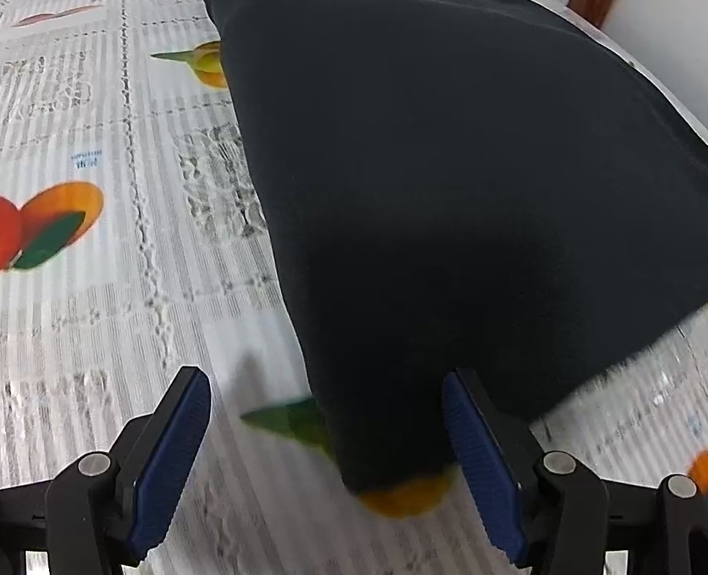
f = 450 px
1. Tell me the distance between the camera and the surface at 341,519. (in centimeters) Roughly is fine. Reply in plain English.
Approximately 13 cm.
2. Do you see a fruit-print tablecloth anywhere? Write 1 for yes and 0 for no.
1
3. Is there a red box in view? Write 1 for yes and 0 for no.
0
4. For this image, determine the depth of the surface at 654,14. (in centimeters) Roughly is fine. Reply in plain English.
That's 52 cm.
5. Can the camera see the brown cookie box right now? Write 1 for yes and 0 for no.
0
